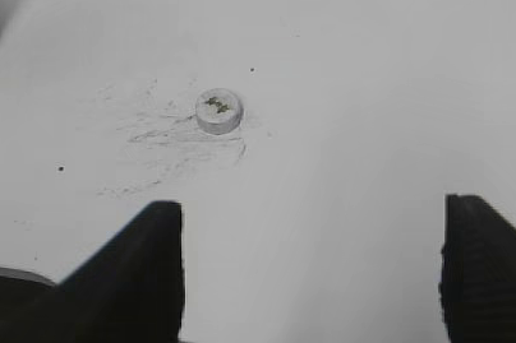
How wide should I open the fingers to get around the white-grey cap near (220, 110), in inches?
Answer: Somewhere near 1.2 inches.
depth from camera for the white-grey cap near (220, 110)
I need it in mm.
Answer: The white-grey cap near (220, 110) sits about 404 millimetres away.
